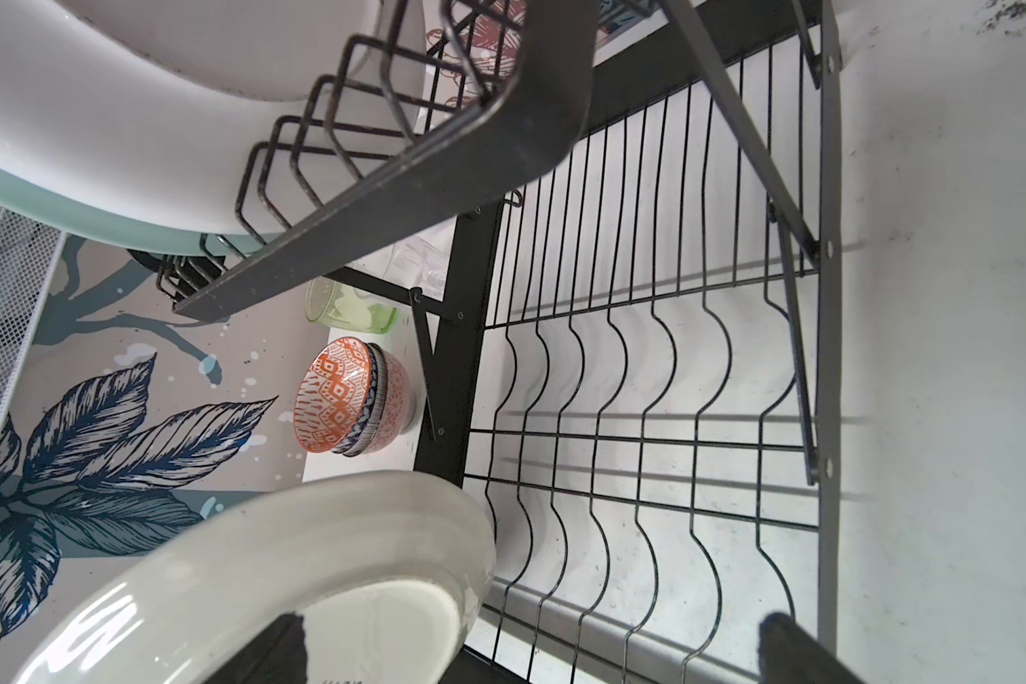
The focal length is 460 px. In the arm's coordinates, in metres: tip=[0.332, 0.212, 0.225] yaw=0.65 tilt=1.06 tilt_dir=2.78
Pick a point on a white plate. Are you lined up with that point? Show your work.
White plate: pixel (365, 552)
Spot straight below the gripper: (805, 588)
Error right in the image ≈ -0.104 m
Error up in the image ≈ 0.016 m
Image right, in the arm's axes = (cos(yaw), sin(yaw)) = (cos(0.65), sin(0.65)) = (0.796, 0.605)
Image up, in the arm's axes = (-sin(yaw), cos(yaw)) = (-0.605, 0.796)
Move = error right · image right + error up · image up = -0.104 · (0.796, 0.605) + 0.016 · (-0.605, 0.796) = (-0.092, -0.050) m
New position = tip + move = (0.332, 0.212) + (-0.092, -0.050) = (0.240, 0.162) m
Distance to move = √((-0.092)² + (-0.050)²) = 0.105 m
Lined up (within 0.02 m)? 0.105 ≥ 0.02, so no
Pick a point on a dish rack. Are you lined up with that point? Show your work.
Dish rack: pixel (631, 369)
Spot straight below the gripper: (805, 588)
Error right in the image ≈ -0.076 m
Error up in the image ≈ 0.128 m
Image right, in the arm's axes = (cos(yaw), sin(yaw)) = (cos(0.65), sin(0.65)) = (0.796, 0.605)
Image up, in the arm's axes = (-sin(yaw), cos(yaw)) = (-0.605, 0.796)
Move = error right · image right + error up · image up = -0.076 · (0.796, 0.605) + 0.128 · (-0.605, 0.796) = (-0.138, 0.056) m
New position = tip + move = (0.332, 0.212) + (-0.138, 0.056) = (0.194, 0.268) m
Distance to move = √((-0.138)² + 0.056²) = 0.149 m
Lined up (within 0.02 m)? 0.149 ≥ 0.02, so no
